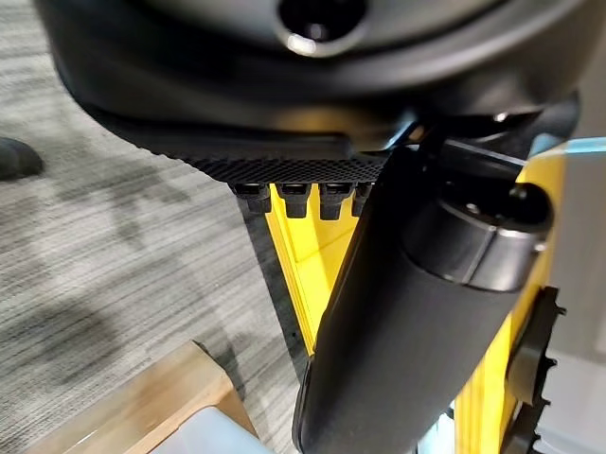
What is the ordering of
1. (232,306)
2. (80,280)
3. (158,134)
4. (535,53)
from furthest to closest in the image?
(232,306), (80,280), (158,134), (535,53)

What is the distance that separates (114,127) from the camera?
0.063 metres

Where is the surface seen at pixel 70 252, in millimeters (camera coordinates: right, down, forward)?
(-458, 22, 536)

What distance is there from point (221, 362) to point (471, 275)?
2.932 feet

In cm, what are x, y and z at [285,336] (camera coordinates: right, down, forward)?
(-11.4, 34.0, 102.4)

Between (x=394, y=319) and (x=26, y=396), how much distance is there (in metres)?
0.757

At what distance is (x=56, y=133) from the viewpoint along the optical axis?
19.35 inches

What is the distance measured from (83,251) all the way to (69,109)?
25.4cm

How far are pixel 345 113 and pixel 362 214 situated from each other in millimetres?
30

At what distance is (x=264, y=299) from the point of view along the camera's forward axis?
91.6 centimetres

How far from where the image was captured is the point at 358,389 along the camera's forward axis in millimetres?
92

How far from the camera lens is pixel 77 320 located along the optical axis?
1.842ft

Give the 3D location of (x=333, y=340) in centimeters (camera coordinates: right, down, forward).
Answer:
(0.5, 3.2, 9.2)

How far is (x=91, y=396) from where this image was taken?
1.969 feet

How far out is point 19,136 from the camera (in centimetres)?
45.8

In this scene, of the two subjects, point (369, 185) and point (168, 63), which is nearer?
point (168, 63)

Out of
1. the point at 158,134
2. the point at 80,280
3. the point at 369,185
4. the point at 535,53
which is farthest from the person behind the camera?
the point at 80,280

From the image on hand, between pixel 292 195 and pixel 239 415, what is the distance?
639mm

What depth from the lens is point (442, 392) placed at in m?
0.085

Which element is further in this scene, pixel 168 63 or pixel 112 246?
pixel 112 246

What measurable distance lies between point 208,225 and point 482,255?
0.731m

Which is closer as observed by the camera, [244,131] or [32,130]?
[244,131]

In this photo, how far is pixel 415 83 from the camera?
0.049 m
